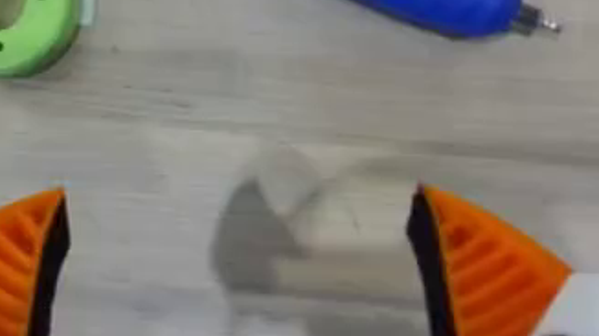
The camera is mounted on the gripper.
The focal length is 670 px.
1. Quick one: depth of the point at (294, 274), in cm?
38.8
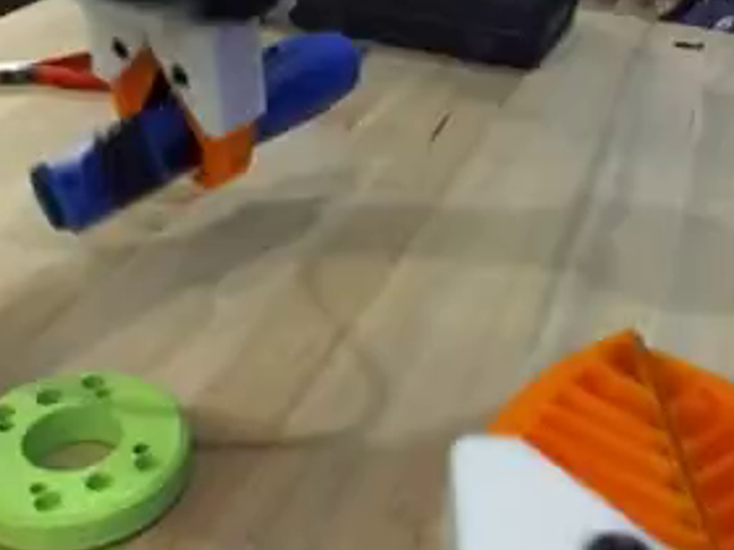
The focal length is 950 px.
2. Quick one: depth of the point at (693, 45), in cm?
86.2
